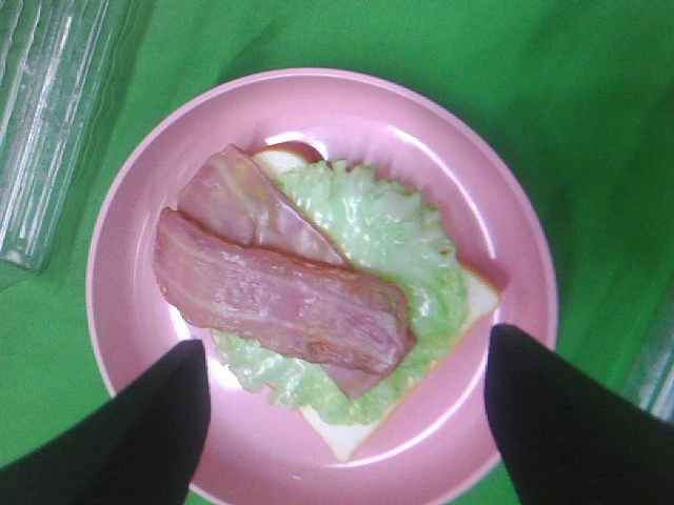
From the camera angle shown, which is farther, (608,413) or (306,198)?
(306,198)

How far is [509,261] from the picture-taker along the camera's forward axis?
0.768 ft

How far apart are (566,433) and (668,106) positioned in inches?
7.95

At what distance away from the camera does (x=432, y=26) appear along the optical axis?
0.241 meters

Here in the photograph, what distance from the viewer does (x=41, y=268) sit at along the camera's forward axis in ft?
0.926

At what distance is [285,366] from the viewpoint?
241 millimetres

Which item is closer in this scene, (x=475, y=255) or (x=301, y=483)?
(x=475, y=255)

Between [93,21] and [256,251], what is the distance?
0.145 metres

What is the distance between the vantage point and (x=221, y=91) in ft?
0.734

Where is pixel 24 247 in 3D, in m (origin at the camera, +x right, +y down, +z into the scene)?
(-0.164, 0.007, 0.279)

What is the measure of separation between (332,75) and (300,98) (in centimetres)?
2.2

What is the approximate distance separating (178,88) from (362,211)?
0.114 m

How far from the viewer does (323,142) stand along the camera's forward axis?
0.248 meters

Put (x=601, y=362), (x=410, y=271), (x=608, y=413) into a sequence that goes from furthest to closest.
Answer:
(x=601, y=362)
(x=410, y=271)
(x=608, y=413)

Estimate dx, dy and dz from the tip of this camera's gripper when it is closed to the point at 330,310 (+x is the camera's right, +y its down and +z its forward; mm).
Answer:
(-3, 2, 106)

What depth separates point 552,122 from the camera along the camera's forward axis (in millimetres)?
238

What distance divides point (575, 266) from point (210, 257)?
0.544 feet

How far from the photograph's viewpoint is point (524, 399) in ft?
0.320

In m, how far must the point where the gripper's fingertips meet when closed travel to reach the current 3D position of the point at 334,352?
0.112

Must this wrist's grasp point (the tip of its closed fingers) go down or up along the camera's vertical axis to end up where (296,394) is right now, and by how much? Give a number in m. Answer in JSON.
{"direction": "down", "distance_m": 0.043}

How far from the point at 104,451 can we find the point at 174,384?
0.91 inches

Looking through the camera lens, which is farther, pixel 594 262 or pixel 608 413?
pixel 594 262

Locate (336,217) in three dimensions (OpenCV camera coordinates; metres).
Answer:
(0.000, -0.007, 0.228)

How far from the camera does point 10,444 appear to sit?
0.302m

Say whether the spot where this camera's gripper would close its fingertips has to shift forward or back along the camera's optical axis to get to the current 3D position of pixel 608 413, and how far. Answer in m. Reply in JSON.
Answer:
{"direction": "back", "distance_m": 0.039}

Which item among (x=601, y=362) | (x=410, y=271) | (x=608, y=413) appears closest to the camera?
(x=608, y=413)

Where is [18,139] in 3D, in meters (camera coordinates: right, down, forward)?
(-0.163, -0.049, 0.273)
